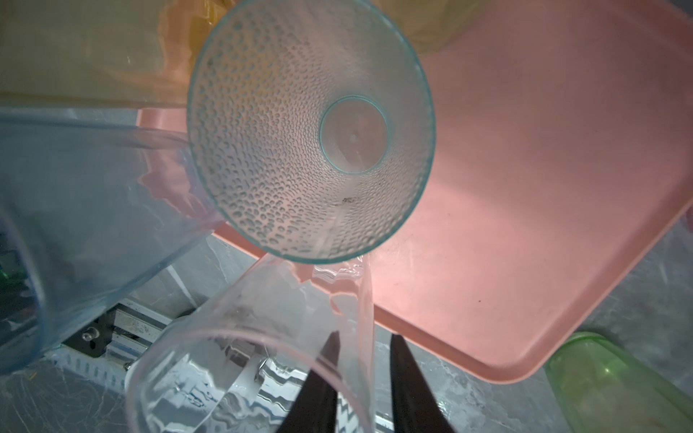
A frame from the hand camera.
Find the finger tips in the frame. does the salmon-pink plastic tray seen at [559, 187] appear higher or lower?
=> Higher.
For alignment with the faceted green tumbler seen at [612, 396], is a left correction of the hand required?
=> No.
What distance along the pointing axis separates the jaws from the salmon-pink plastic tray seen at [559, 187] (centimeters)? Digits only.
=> 10.6
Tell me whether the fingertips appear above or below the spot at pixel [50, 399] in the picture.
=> Above.
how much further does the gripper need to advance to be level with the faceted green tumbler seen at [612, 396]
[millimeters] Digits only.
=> 34
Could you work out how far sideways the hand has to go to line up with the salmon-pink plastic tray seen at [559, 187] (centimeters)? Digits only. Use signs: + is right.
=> +14.8
